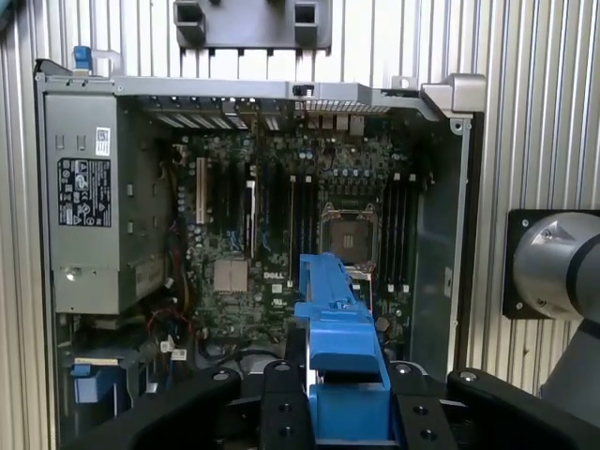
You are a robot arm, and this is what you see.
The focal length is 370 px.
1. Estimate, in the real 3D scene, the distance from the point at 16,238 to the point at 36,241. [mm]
Best guess: 29 mm.
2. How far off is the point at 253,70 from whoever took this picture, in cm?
Roughly 50.1 cm.
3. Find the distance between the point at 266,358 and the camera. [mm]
It's about 536 mm away.
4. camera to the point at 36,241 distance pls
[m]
Depth: 0.539 m.
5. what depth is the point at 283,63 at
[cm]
It's roughly 50.1 cm from the lens.
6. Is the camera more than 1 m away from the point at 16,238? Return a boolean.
false
